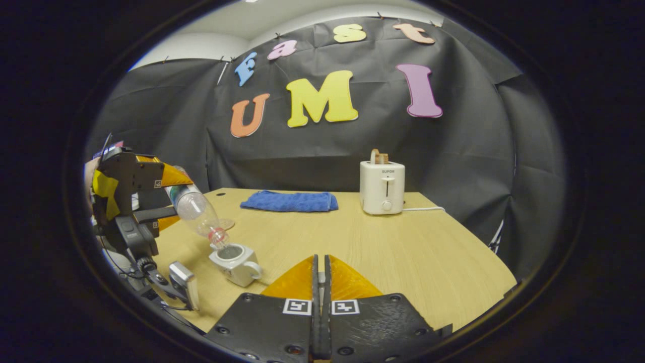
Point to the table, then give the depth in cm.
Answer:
[403,251], 26.1 cm

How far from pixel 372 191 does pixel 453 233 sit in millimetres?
267

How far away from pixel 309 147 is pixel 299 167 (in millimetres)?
118

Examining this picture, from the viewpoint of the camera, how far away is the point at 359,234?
0.352 meters

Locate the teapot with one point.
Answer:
(234, 262)

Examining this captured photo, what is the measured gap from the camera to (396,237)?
32.1cm

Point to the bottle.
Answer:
[199, 212]

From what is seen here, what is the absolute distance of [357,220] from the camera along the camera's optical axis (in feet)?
1.424

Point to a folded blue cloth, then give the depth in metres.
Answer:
[289, 200], 0.565 metres

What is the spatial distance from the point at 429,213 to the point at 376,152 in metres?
0.289

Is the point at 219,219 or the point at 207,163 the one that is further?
the point at 207,163

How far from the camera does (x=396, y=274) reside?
20.0cm

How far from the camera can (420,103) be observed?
0.460 metres

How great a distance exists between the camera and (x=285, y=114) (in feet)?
2.369

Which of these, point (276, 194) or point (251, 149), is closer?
point (276, 194)

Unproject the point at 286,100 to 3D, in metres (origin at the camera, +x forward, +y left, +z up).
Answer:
(0.708, 0.199, 0.505)

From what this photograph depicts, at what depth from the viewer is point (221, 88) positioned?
2.754 feet

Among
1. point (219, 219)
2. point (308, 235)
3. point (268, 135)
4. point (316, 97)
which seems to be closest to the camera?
point (308, 235)

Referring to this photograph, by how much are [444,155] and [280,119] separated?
30.89 inches

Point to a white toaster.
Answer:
(382, 187)

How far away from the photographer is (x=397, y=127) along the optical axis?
54.9cm

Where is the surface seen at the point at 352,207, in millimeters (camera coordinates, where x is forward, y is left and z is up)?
(533, -96, -82)
